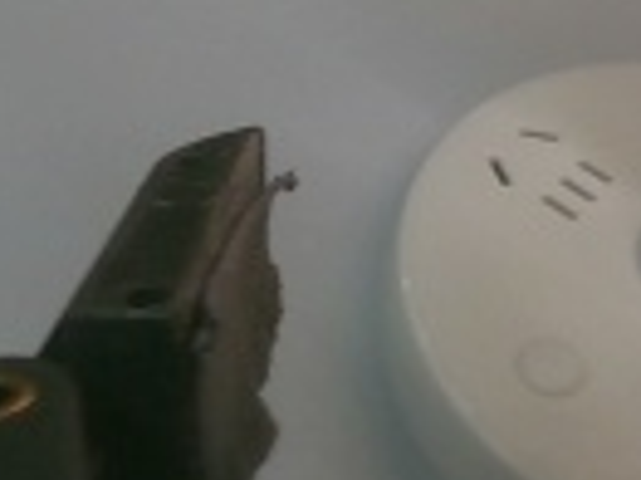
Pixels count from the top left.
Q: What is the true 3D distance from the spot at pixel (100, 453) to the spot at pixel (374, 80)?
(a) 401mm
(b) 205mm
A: (b)
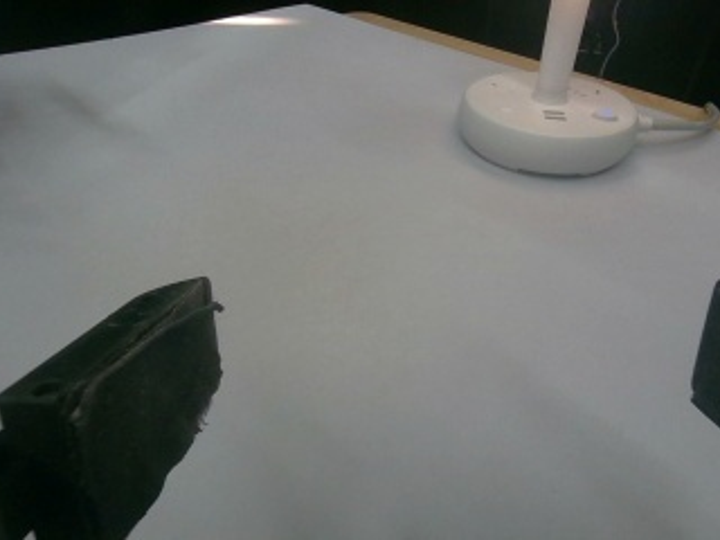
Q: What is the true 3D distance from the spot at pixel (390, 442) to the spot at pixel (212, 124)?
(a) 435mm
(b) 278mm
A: (b)
